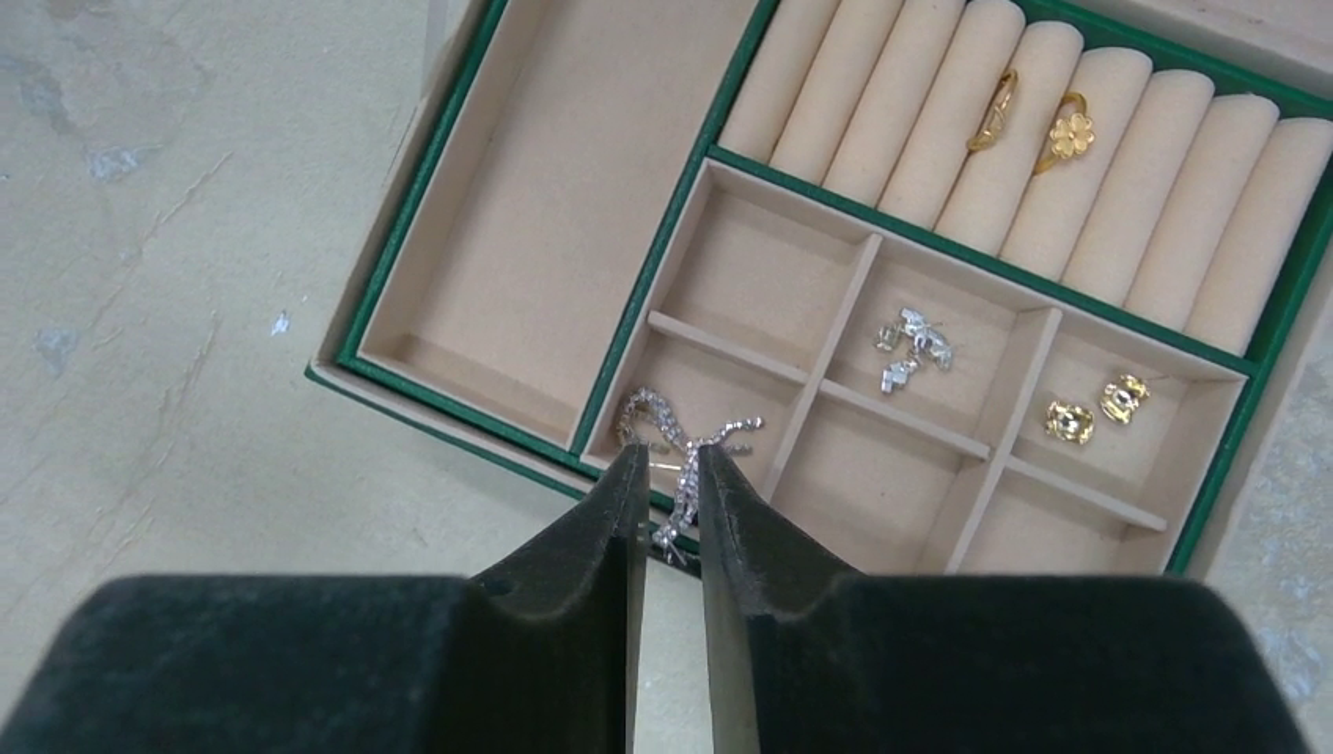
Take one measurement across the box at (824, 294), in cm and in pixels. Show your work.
Physical size ~ 22.2 cm
Opposite edges: (396, 162), (1271, 433)
Size in the image = sqrt((1271 - 396)**2 + (433 - 162)**2) = 916 px
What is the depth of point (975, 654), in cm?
3.1
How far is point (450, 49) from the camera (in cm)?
17.2
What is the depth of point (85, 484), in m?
0.24
